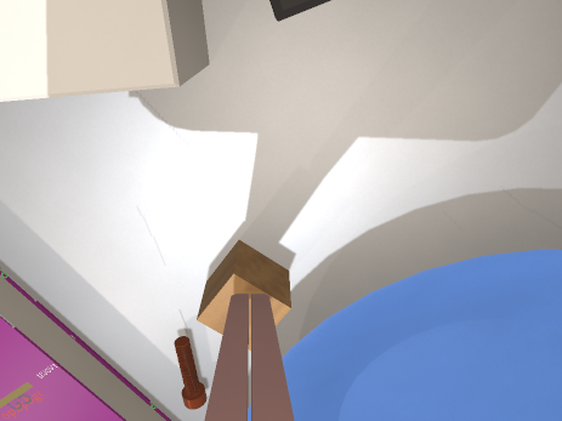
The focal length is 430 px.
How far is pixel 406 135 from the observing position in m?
0.132

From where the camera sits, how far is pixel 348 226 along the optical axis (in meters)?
0.144

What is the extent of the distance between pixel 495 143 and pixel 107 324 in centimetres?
14.9

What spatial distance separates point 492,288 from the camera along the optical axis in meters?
0.138

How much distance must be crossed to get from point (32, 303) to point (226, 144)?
0.317ft

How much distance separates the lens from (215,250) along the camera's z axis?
0.484 feet

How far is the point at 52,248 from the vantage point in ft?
0.479

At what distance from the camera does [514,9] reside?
0.118 metres

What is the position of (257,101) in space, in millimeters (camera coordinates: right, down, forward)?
(-7, -33, 126)

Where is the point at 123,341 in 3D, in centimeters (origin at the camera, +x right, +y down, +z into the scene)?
(-6.2, 5.1, 16.4)

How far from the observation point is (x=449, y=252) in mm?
149

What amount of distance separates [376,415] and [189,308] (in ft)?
0.286

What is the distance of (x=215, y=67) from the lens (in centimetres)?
12.2

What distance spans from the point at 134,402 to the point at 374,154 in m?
0.135
